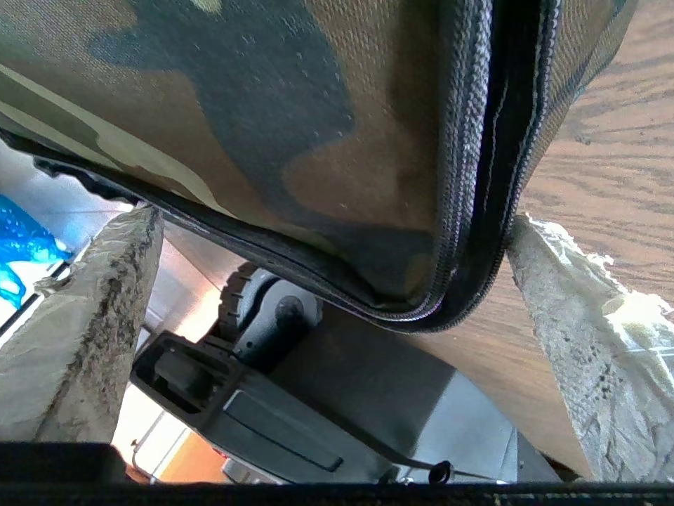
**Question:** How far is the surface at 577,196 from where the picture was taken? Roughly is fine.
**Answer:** The camera is 31cm from the surface at 577,196.

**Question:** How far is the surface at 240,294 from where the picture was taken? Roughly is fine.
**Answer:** The camera is 56cm from the surface at 240,294.

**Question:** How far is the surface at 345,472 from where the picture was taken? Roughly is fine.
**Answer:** The camera is 42cm from the surface at 345,472.

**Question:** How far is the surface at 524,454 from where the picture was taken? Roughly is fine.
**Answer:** The camera is 58cm from the surface at 524,454.

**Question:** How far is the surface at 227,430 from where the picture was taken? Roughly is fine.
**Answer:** The camera is 43cm from the surface at 227,430.

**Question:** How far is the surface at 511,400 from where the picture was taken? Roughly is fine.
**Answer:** The camera is 62cm from the surface at 511,400.

